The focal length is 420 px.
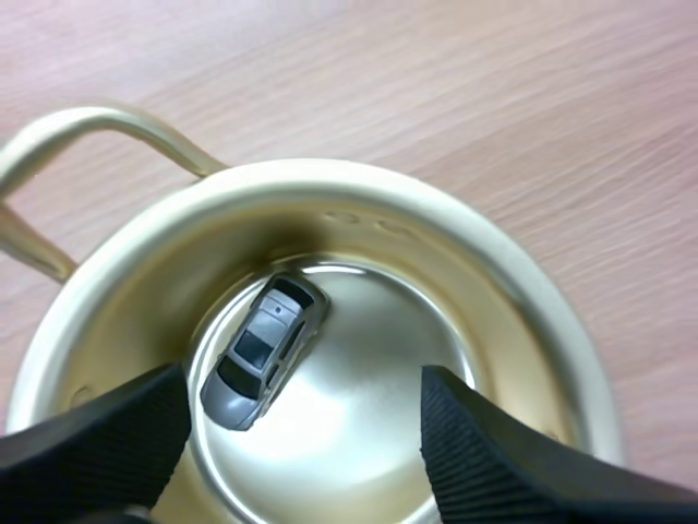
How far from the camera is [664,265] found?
0.582 ft

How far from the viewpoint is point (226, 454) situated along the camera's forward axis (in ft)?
0.594

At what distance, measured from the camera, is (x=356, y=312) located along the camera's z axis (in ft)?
0.593

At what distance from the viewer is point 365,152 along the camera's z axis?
189 millimetres

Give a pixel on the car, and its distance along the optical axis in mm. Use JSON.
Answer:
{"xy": [262, 349], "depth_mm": 169}

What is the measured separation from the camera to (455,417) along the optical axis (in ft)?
0.292

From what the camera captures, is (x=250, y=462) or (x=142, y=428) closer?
(x=142, y=428)

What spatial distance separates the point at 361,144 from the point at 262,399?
11.8 centimetres

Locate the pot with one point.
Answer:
[371, 186]

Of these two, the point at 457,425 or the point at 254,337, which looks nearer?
the point at 457,425

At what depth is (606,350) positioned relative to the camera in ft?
0.580

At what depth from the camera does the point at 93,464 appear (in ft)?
0.250

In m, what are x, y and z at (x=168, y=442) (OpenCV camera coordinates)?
(-0.045, 0.044, 0.104)

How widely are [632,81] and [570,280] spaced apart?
0.301 feet

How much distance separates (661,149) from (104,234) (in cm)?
25.2

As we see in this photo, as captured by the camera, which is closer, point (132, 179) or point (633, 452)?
point (633, 452)

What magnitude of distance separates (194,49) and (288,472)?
19.7 centimetres

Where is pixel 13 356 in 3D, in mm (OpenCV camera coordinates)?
(-156, 42, 193)

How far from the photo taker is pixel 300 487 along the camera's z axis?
17.8 cm
